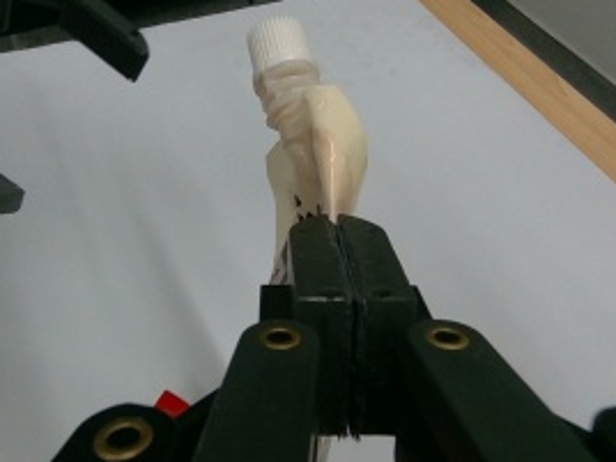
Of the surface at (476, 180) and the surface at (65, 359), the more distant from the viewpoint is the surface at (476, 180).
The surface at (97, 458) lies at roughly 53 millimetres from the camera.
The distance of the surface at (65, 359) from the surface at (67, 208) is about 108 millimetres.
